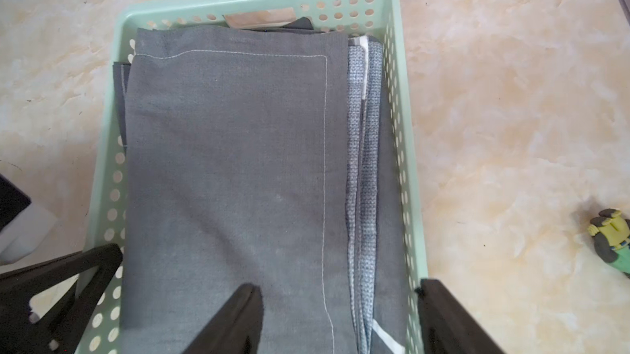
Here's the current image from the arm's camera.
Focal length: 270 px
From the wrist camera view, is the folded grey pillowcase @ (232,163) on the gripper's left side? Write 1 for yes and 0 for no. 1
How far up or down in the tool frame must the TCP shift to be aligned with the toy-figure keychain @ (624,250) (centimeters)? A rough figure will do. 8 centimeters down
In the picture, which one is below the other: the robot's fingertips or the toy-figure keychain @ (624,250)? the robot's fingertips
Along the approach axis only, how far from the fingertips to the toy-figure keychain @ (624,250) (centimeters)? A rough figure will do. 11 centimeters
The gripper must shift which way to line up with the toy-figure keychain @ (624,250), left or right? right
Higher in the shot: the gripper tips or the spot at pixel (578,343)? the gripper tips
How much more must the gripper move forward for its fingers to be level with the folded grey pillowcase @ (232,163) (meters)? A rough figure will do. 0.13 meters
